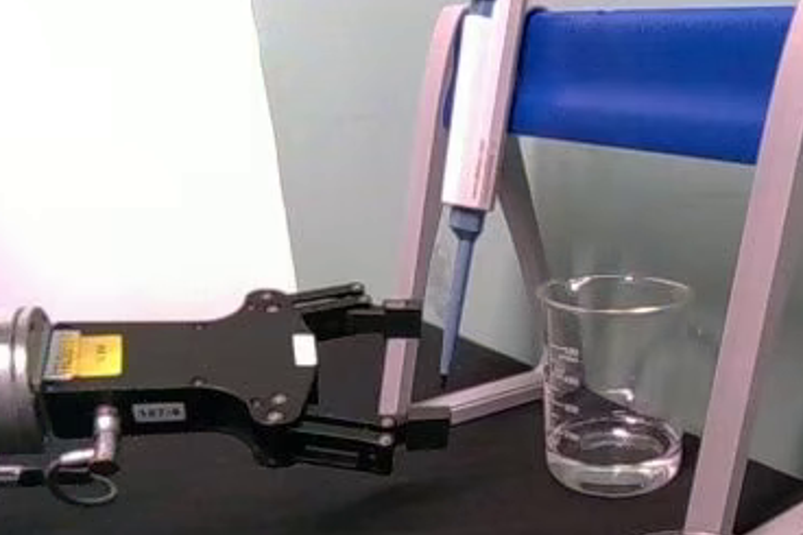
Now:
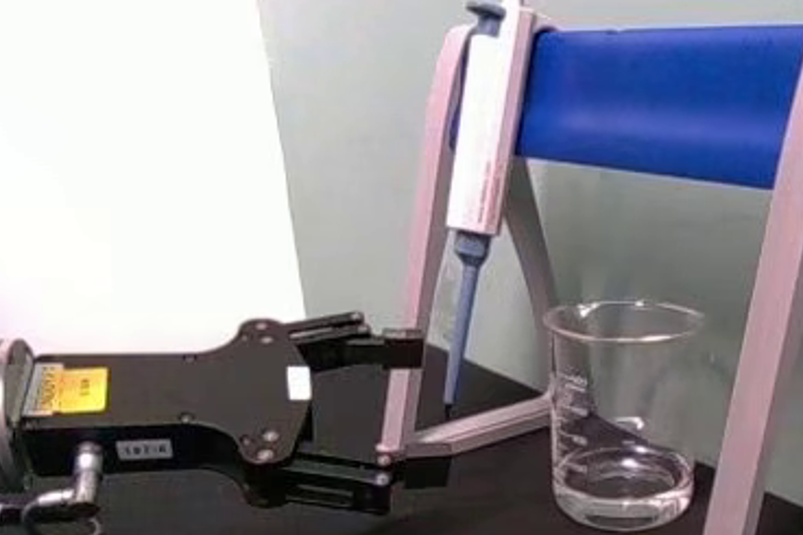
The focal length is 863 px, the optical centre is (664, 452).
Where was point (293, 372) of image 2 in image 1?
[298, 339]
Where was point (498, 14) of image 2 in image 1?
out of view
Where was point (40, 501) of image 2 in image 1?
[63, 460]
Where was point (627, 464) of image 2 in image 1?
[617, 433]
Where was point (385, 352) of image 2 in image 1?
[385, 322]
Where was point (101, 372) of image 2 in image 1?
[116, 338]
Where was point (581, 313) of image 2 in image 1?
[572, 286]
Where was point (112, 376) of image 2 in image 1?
[127, 343]
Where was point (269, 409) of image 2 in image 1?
[277, 374]
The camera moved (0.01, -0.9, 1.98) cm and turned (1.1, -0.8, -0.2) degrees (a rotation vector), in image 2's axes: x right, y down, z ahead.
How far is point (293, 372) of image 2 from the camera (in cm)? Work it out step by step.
Match in image 1: (298, 339)
Lens distortion: small
Corrected for the turn = (298, 339) rotated by (-1.1, 0.8, 0.2) degrees = (313, 355)
Disparity in x = 313 - 293 = 20 px
Pixels from centre = 313 - 664 = -351 px
Depth = (focal length * move right - pixels from centre * move ahead) / disparity = (863 * 0.01 - (-351) * 1.98) / 20 = (8.63 - (-694.98)) / 20 = 703.61 / 20 = 35.2 cm
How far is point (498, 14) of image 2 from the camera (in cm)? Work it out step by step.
Match in image 1: out of view, so can't triangulate
Depth by eye ~ 44.7 cm
